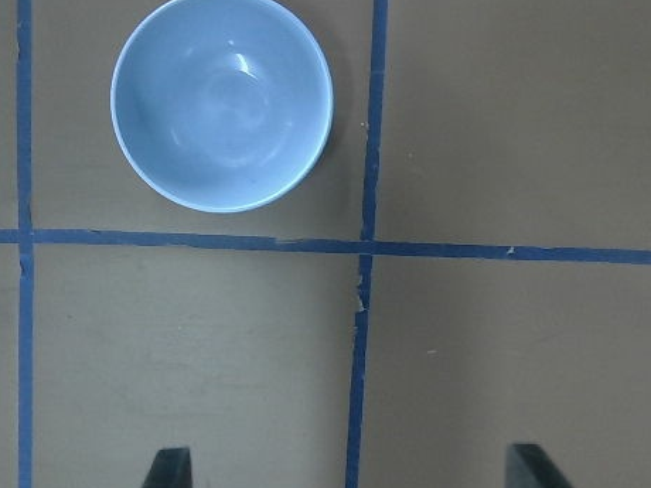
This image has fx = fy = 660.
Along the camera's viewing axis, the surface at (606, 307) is 47.8 centimeters out.
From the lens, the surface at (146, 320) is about 46.6 centimeters away.
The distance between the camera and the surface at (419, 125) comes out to 45.7 centimeters.
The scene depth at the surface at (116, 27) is 44.1 centimeters.
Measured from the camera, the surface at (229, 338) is 47.0 centimeters away.
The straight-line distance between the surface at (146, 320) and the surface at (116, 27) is 20.5 centimeters.
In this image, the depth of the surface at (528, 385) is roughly 48.2 centimeters.
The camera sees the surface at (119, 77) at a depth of 39.1 centimeters.
